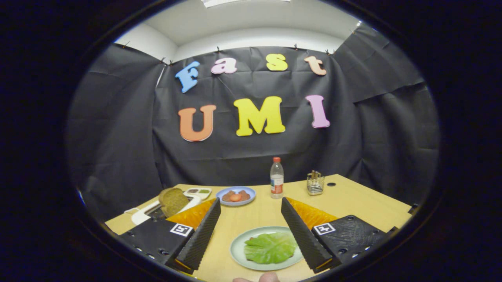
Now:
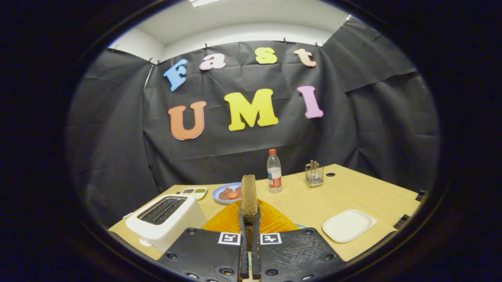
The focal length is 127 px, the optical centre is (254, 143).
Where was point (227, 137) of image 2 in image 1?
[234, 141]
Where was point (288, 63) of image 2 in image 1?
[298, 70]
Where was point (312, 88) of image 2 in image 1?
[320, 98]
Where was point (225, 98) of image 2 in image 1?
[234, 103]
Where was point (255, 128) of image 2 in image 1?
[262, 135]
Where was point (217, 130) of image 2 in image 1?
[225, 134]
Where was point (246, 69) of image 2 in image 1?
[256, 76]
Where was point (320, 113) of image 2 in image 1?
[326, 123]
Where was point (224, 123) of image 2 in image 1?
[232, 128]
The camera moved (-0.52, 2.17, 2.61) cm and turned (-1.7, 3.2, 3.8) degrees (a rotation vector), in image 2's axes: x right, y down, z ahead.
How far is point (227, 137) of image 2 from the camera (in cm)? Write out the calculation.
In image 1: (234, 141)
Lens distortion: small
Without the rotation = (234, 141) rotated by (1.7, -3.2, -3.8) degrees = (226, 139)
Disparity in y = 139 - 137 = 2 px, too small to triangulate
Depth by eye ≈ 86.1 cm
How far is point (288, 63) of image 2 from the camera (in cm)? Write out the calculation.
In image 1: (298, 70)
Lens distortion: too large to triangulate
Depth by eye ≈ 86.2 cm
